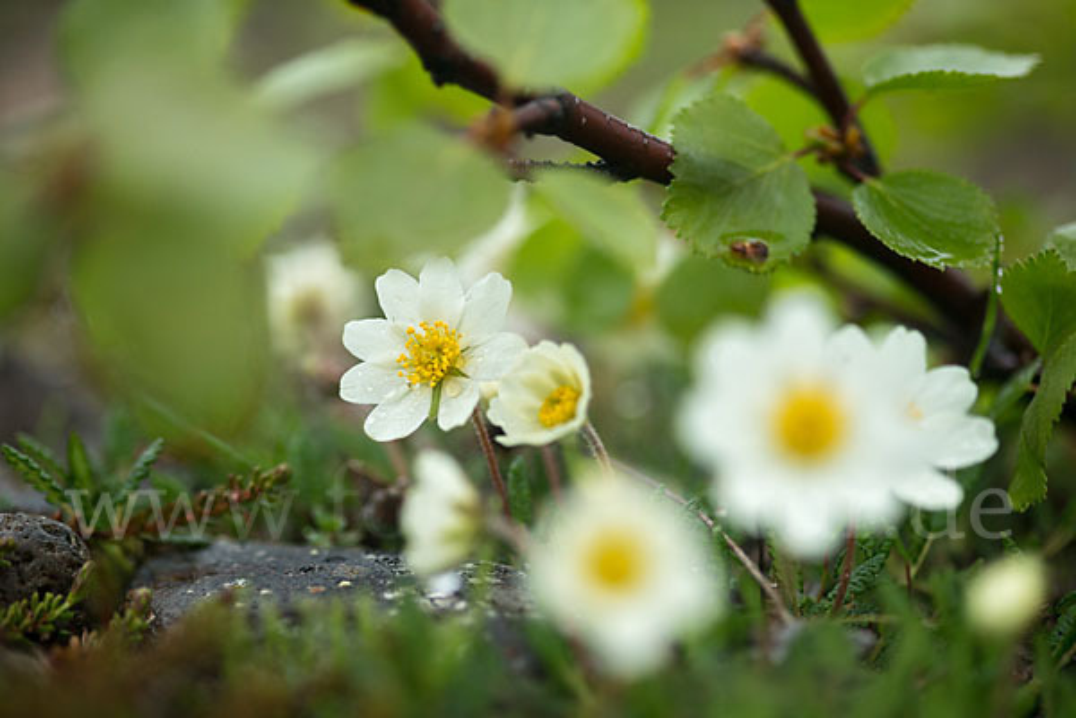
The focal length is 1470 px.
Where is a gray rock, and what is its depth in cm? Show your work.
Pixel: (312, 580)
Opposite edges: (137, 577), (524, 591)
Apparent size = sqrt((524 - 137)**2 + (591 - 577)**2) = 387 px
Physical size ~ 6.7 cm
Depth = focal length * physical size / apparent size = 1470 * 6.7 / 387 = 25.4 cm
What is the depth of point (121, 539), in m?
0.27
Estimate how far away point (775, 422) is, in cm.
19.9
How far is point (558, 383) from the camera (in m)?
0.23
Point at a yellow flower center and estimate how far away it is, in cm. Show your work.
Pixel: (809, 424)
Opposite edges: (798, 460), (822, 386)
Apparent size = sqrt((822 - 798)**2 + (460 - 386)**2) = 78 px
Physical size ~ 1.0 cm
Depth = focal length * physical size / apparent size = 1470 * 1.0 / 78 = 18.8 cm
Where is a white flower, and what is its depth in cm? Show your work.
Pixel: (797, 428)
Opposite edges: (734, 323), (858, 526)
Apparent size = sqrt((858 - 734)**2 + (526 - 323)**2) = 238 px
Physical size ~ 3.2 cm
Depth = focal length * physical size / apparent size = 1470 * 3.2 / 238 = 19.8 cm
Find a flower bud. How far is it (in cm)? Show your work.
Pixel: (1006, 595)
Opposite edges: (974, 627), (1041, 560)
Apparent size = sqrt((1041 - 974)**2 + (627 - 560)**2) = 95 px
Physical size ~ 1.3 cm
Depth = focal length * physical size / apparent size = 1470 * 1.3 / 95 = 20.1 cm
